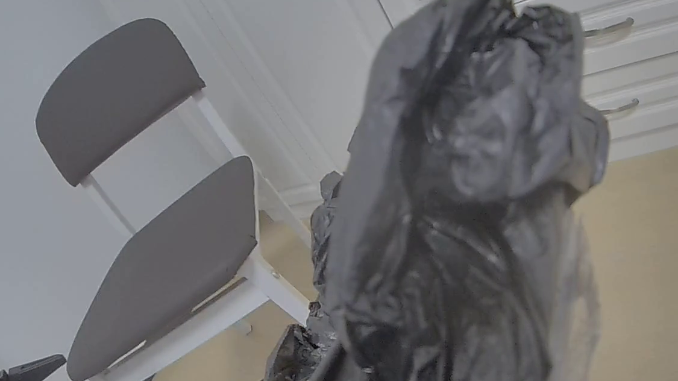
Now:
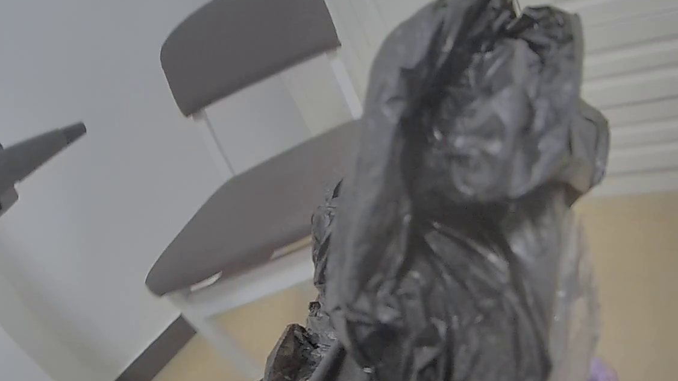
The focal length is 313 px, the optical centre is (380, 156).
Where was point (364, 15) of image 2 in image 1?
[234, 40]
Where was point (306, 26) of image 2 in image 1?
[169, 69]
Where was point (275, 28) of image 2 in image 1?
[136, 81]
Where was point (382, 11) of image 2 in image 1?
[251, 32]
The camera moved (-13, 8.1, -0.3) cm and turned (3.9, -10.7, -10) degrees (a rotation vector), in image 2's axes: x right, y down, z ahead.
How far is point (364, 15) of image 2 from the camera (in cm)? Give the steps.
Match in image 1: (234, 40)
Lens distortion: too large to triangulate
Depth by eye ≈ 79.0 cm
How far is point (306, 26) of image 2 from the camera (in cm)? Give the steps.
Match in image 1: (169, 69)
Lens distortion: too large to triangulate
Depth by eye ≈ 61.1 cm
